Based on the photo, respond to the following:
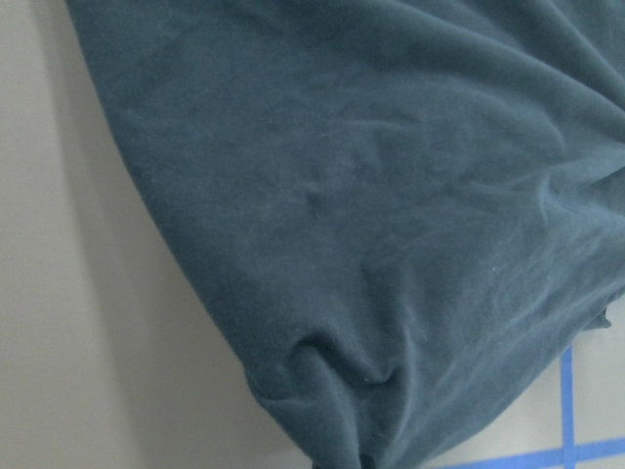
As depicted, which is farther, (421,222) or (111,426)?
(421,222)

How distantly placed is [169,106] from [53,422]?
12.1 centimetres

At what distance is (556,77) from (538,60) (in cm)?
1.5

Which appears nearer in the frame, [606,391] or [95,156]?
[95,156]

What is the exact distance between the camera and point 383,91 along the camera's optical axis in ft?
0.684

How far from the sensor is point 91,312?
162mm

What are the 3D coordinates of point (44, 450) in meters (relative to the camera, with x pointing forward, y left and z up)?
(0.151, 0.090, -0.072)

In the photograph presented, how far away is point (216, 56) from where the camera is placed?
0.620 ft

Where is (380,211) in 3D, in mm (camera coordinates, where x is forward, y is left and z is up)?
(195, -29, 11)

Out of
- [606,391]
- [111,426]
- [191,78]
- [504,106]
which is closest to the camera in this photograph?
[111,426]

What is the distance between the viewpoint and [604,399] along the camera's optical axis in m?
0.274

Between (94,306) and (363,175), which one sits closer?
(94,306)

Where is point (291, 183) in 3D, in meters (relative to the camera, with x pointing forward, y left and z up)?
(0.185, 0.009, 0.022)

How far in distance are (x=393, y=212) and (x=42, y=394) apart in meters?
0.148

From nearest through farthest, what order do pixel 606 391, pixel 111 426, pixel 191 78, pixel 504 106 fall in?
pixel 111 426
pixel 191 78
pixel 504 106
pixel 606 391

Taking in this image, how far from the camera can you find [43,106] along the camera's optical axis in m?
0.163

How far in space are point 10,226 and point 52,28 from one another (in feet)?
0.244

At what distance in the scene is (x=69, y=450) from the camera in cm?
15.5

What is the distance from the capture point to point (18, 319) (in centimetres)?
15.2

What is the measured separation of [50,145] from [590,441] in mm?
315

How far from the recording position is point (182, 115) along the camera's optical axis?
179 mm

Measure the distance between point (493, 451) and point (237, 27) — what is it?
23.9cm

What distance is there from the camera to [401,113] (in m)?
0.208
